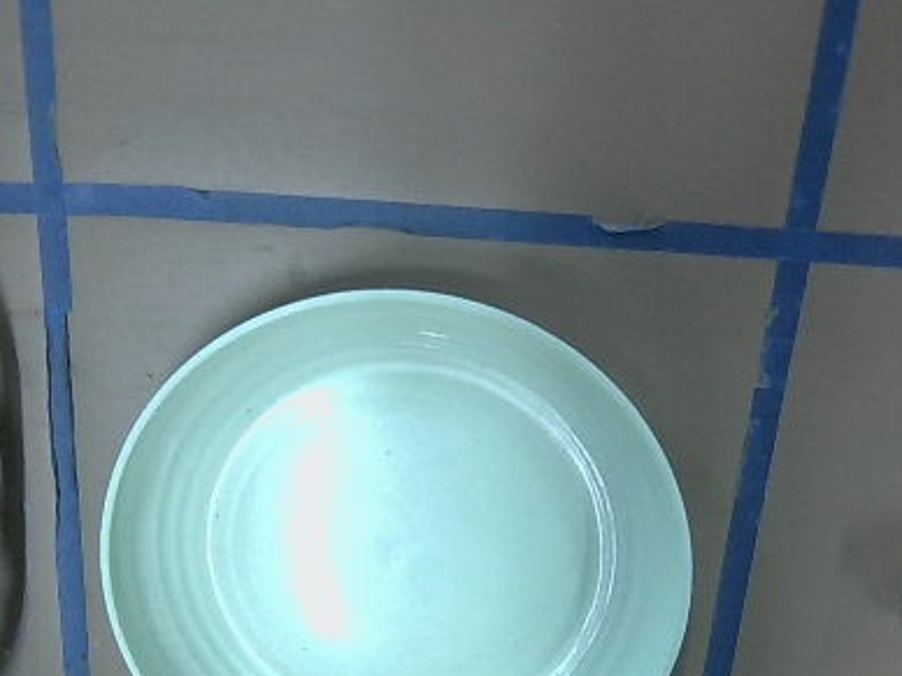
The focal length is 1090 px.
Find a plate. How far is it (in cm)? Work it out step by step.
Position in the image: (398, 537)
Endpoints: (101, 561), (689, 561)
Size in the image = 689 − 101 = 588 px
Physical size ≈ 19.5 cm
Distance = focal length × physical size ÷ size in the image = 1090 × 19.5 ÷ 588 = 36.1 cm
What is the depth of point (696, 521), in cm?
37.3
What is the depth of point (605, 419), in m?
0.343
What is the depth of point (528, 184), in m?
0.337
